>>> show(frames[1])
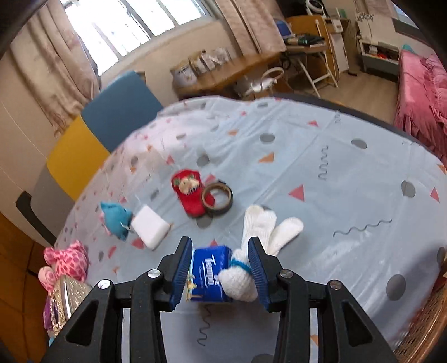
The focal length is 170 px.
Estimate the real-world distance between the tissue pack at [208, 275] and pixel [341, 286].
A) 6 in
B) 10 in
A)
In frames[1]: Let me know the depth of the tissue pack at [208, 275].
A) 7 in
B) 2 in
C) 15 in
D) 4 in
A)
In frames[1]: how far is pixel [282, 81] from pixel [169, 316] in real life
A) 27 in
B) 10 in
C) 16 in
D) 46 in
D)
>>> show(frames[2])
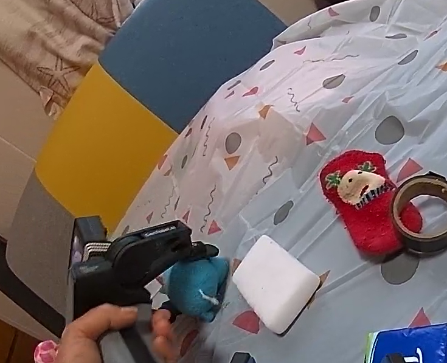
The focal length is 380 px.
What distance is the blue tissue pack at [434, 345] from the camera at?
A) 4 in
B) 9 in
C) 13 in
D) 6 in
D)
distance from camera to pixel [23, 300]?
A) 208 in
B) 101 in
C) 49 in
C)
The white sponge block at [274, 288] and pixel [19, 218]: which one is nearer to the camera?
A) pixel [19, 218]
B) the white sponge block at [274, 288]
B)
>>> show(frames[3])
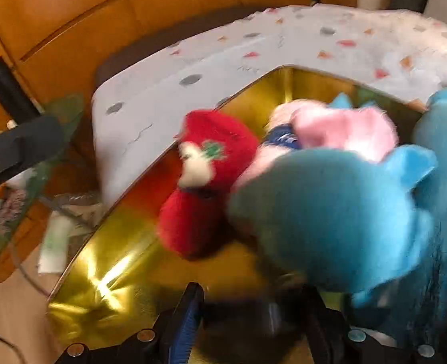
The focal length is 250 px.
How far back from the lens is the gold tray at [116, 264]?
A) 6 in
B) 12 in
A)
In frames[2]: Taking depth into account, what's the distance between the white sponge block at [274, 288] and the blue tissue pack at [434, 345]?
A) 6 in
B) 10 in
A)
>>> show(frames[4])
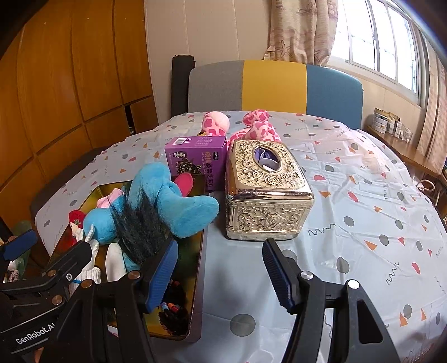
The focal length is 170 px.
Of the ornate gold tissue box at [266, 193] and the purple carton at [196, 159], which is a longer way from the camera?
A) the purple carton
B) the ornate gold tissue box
A)
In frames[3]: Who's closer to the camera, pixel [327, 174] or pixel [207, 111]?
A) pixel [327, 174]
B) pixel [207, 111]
A)
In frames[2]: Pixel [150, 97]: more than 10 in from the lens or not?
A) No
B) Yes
B)
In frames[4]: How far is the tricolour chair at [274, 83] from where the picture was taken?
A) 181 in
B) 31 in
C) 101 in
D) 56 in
B)
